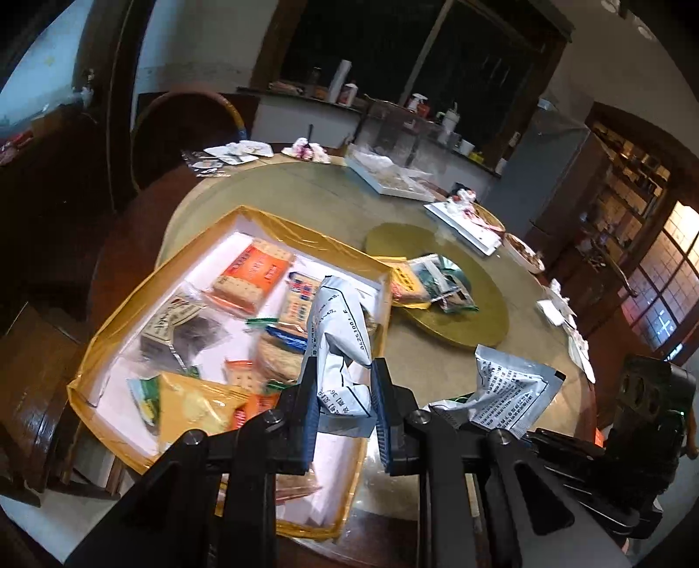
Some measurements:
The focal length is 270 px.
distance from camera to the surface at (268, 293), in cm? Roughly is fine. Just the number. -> 28
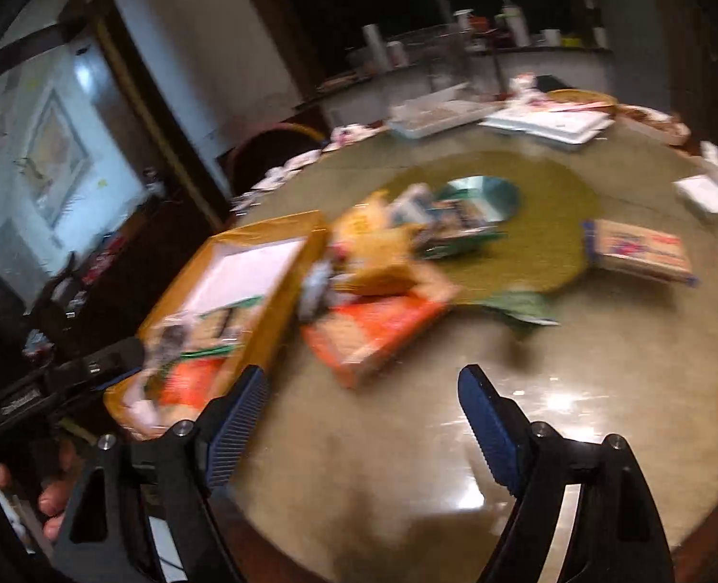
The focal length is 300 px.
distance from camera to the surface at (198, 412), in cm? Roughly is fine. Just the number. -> 21
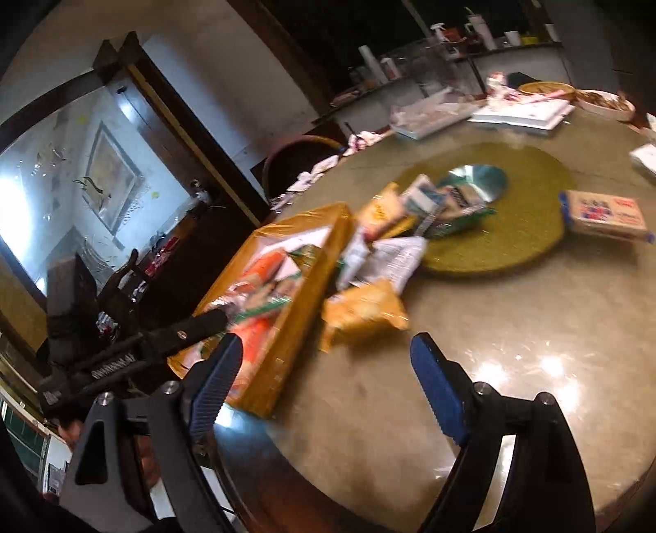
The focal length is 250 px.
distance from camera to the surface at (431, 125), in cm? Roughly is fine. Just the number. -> 52
